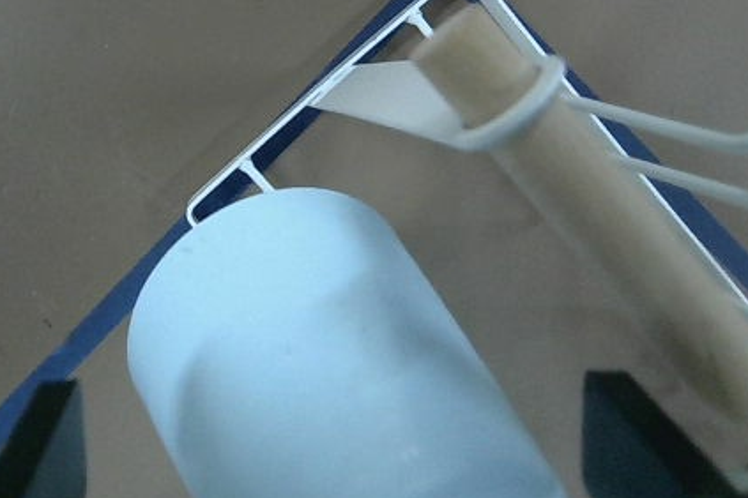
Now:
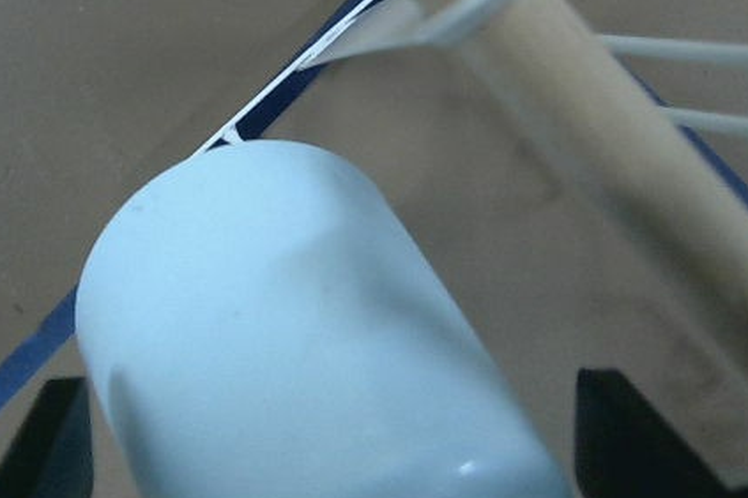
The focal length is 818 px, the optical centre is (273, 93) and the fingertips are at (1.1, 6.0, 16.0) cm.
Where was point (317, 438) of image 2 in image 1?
[363, 457]
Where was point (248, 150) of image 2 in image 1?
[284, 200]
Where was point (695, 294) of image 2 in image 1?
[670, 346]
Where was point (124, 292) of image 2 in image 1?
[181, 328]
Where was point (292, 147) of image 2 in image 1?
[321, 195]
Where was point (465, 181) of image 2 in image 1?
[457, 206]
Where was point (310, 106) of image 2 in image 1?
[318, 137]
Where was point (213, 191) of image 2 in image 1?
[255, 237]
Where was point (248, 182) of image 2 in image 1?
[286, 230]
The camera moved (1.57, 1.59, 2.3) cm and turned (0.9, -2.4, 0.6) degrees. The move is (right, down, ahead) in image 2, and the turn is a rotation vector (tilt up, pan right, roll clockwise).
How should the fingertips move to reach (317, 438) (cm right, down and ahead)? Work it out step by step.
Match in image 1: (363, 457)
Lens distortion: small
With the camera's turn undone = (363, 457) rotated by (-0.9, 2.4, -0.6) degrees = (403, 473)
Disparity in x = 403 - 317 = 86 px
Pixels from centre = 403 - 273 = 130 px
Depth = (focal length * move right - pixels from centre * move ahead) / disparity = (818 * 1.57 - 130 * 2.3) / 86 = (1284.26 - 299) / 86 = 985.26 / 86 = 11.5 cm
Right of the camera = (x - centre x) * depth / focal length = (317 - 273) * 11.5 / 818 = 0.6 cm
Down from the camera = (y - centre y) * depth / focal length = (438 - 93) * 11.5 / 818 = 4.9 cm
From the fingertips = (right, down, depth) - fingertips = (0.6, 4.9, 11.5) - (1.1, 6.0, 16.0) = (-0.5, -1.1, -4.5) cm
Is that point where the fingertips would close? maybe
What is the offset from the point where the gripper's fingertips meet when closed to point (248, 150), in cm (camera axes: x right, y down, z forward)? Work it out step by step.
Match in image 1: (284, 200)
Lens distortion: small
With the camera's turn undone = (284, 200) rotated by (-0.9, 2.4, -0.6) degrees = (320, 213)
Disparity in x = 320 - 248 = 72 px
Pixels from centre = 320 - 273 = 47 px
Depth = (focal length * move right - pixels from centre * move ahead) / disparity = (818 * 1.57 - 47 * 2.3) / 72 = (1284.26 - 108.1) / 72 = 1176.16 / 72 = 16.3 cm
Right of the camera = (x - centre x) * depth / focal length = (248 - 273) * 16.3 / 818 = -0.5 cm
Down from the camera = (y - centre y) * depth / focal length = (150 - 93) * 16.3 / 818 = 1.1 cm
From the fingertips = (right, down, depth) - fingertips = (-0.5, 1.1, 16.3) - (1.1, 6.0, 16.0) = (-1.6, -4.9, 0.3) cm
Is that point where the fingertips would close? no
